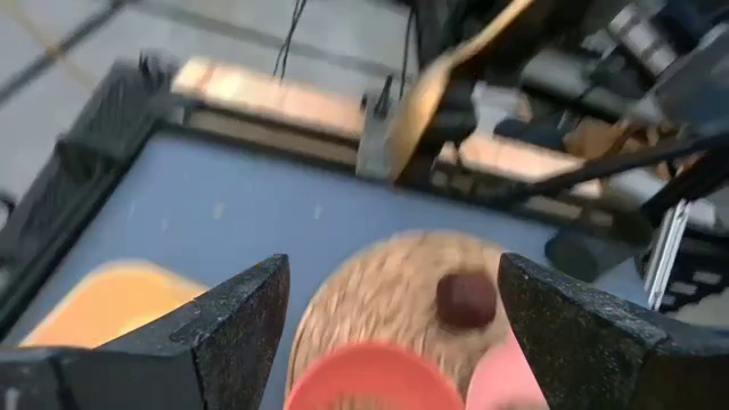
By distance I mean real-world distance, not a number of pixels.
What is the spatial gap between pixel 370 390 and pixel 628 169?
0.418 m

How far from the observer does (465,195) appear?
1.767ft

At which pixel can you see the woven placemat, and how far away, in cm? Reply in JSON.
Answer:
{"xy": [376, 293], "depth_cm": 41.9}

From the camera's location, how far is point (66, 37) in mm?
1807

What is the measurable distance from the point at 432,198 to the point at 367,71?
5.945 feet

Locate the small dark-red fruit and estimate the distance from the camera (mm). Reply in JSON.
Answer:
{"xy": [466, 297], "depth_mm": 358}

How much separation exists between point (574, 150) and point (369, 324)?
1.266m

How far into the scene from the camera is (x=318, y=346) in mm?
369

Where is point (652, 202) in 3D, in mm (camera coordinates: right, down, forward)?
(417, -10, 535)

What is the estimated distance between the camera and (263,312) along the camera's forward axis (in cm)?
8.4

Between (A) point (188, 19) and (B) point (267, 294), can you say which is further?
(A) point (188, 19)

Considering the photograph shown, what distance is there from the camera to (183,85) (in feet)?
1.819

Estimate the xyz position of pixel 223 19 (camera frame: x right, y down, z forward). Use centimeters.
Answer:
(-86.2, -113.2, 219.0)

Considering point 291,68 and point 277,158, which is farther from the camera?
point 291,68

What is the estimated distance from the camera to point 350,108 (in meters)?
0.614

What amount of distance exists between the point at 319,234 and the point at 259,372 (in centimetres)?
37.8

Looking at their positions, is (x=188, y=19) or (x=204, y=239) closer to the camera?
(x=204, y=239)

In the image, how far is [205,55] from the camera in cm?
195.5

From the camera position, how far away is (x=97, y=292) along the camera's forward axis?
297 mm
